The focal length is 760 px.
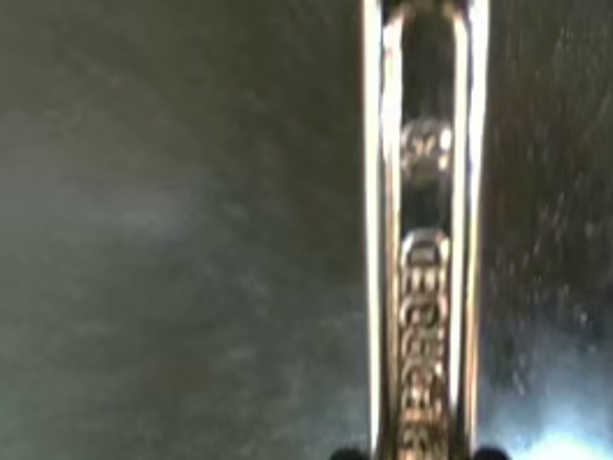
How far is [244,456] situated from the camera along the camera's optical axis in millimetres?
210

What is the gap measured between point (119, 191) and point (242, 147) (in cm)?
3.8

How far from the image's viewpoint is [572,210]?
180mm

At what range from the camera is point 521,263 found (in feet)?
0.606

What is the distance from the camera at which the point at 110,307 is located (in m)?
0.220

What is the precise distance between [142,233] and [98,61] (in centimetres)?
4.9

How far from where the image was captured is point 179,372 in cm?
21.5

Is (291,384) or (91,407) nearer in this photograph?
(291,384)

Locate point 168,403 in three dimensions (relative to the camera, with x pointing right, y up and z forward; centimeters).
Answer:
(-3.8, -4.8, 21.7)

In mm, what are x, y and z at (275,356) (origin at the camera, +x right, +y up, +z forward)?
(-8, -34, 205)

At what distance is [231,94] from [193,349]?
0.070 meters

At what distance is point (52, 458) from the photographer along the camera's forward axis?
0.757ft

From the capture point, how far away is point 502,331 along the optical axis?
0.613 feet

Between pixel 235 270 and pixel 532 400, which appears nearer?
pixel 532 400

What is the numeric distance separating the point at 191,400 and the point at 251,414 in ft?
0.059

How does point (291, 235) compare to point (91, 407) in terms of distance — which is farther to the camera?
point (91, 407)

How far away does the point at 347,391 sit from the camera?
200mm

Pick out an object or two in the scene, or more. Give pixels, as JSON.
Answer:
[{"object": "wrench", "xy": [428, 149]}]
